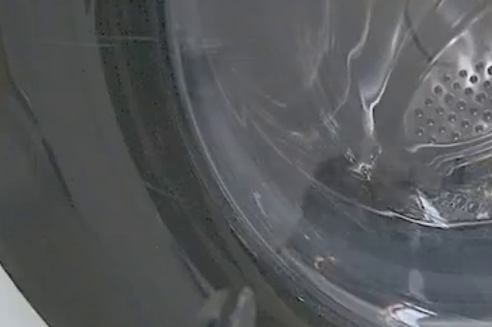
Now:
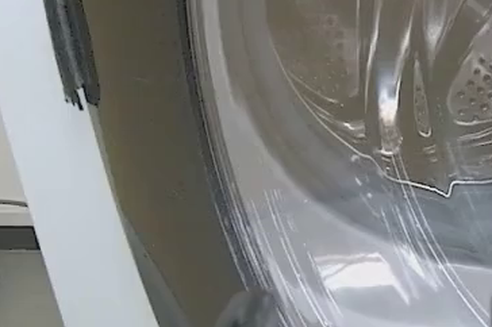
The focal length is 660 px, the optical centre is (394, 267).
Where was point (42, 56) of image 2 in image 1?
out of view
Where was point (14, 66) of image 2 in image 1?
out of view
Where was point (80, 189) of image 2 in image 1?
out of view
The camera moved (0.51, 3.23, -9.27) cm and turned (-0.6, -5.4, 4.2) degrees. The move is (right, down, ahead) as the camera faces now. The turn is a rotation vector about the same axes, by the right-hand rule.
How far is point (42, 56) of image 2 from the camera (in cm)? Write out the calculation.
Same point in image 1: out of view, so can't triangulate
Estimated depth ~ 37.0 cm
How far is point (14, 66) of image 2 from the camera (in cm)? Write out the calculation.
Same point in image 1: out of view, so can't triangulate
Estimated depth ~ 37.4 cm
